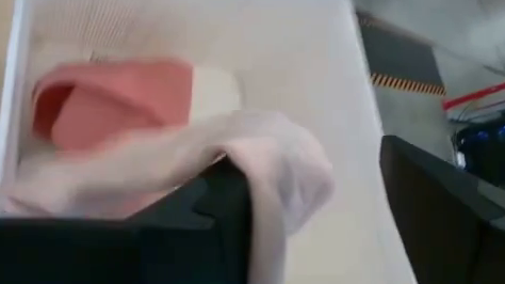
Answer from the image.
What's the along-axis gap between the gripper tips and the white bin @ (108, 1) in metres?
0.248
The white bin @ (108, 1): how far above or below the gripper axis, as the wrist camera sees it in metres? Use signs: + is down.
-0.026
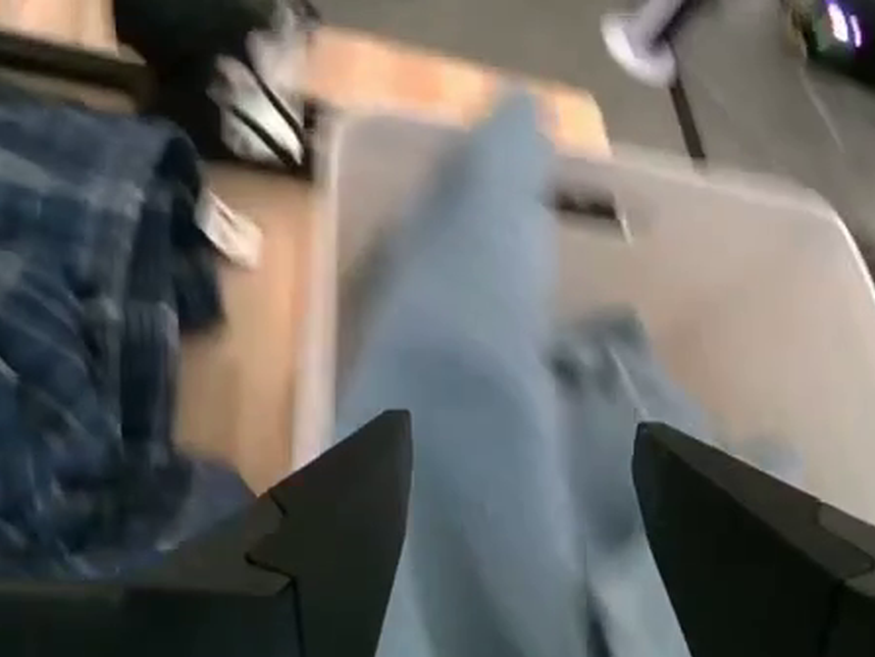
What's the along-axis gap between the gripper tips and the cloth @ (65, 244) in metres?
0.240
